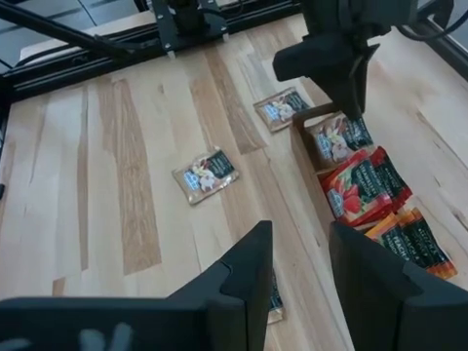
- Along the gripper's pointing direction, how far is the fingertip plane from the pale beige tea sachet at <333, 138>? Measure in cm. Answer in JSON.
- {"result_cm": 28.0}
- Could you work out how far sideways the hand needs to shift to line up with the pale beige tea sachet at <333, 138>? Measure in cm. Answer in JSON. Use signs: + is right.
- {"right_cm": 6.4}
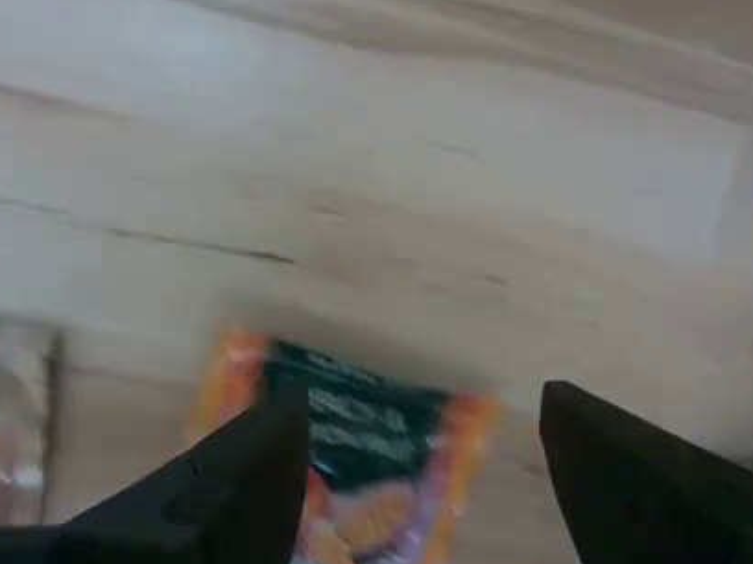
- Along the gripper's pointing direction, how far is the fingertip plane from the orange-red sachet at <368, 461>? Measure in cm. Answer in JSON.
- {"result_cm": 2.0}
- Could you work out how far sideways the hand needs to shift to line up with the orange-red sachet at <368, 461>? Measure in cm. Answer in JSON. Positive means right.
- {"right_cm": -1.1}
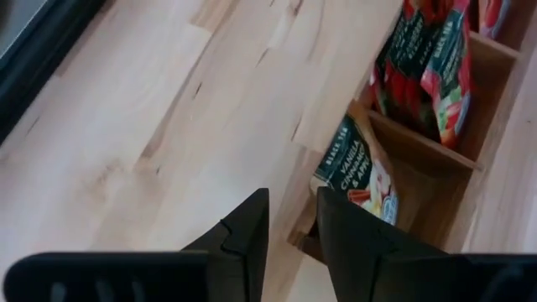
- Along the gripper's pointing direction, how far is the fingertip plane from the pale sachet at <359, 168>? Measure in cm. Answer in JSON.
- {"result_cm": 2.5}
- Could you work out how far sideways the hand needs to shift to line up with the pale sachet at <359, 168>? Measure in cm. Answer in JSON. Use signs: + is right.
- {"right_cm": 3.3}
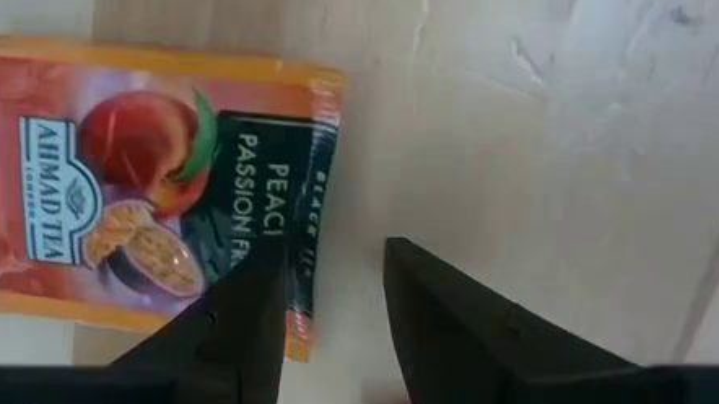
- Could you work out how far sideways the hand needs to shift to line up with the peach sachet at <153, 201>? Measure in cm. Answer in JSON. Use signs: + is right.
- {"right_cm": -3.8}
